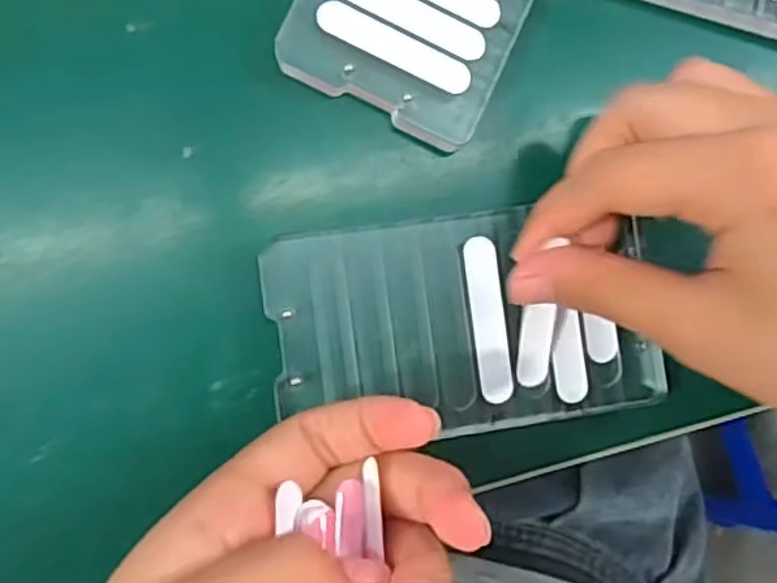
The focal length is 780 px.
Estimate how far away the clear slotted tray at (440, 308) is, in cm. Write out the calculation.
Opposite edges: (274, 400), (660, 350)
Real size ≈ 12.1 cm
Size in pixels = √((660 − 274)² + (400 − 350)²) = 389 px
Depth = focal length × real size ÷ size in pixels = 780 × 12.1 ÷ 389 = 24.3 cm
